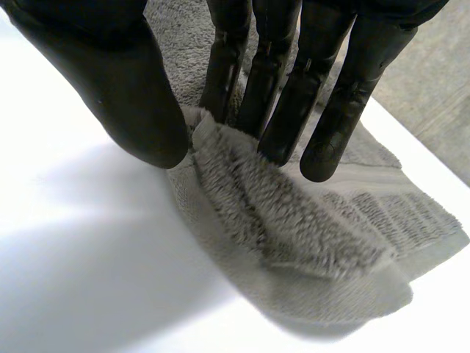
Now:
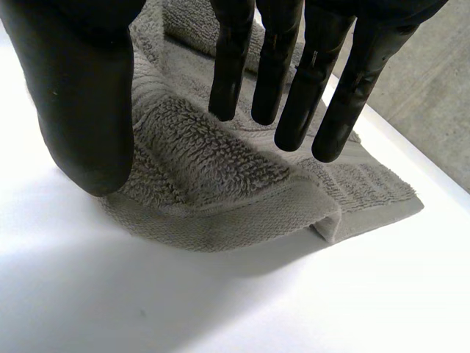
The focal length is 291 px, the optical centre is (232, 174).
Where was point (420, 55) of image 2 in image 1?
[454, 71]
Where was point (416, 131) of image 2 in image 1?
[446, 149]
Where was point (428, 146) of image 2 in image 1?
[458, 165]
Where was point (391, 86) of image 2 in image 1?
[421, 101]
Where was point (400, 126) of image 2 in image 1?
[429, 142]
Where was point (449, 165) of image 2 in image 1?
out of view
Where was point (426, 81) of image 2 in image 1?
[459, 98]
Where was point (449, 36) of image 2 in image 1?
out of view
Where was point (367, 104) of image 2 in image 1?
[395, 119]
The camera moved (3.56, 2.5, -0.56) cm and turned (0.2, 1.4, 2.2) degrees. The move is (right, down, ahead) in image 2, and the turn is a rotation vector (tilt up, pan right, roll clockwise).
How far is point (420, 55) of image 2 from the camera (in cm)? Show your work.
Match in image 1: (454, 71)
Lens distortion: small
Corrected for the turn = (454, 71) rotated by (-0.2, -1.4, -2.2) degrees = (439, 66)
Shift in x = 439 - 420 = 19 px
Pixels from centre = 439 - 232 = 207 px
Depth = (focal length × move right - pixels from centre × move ahead) / shift = (291 × 3.56 - 207 × (-0.56)) / 19 = (1035.96 - (-115.92)) / 19 = 1151.88 / 19 = 60.6 cm
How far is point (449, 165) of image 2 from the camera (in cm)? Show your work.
Match in image 1: out of view, so can't triangulate
Estimated depth ≈ 57.5 cm
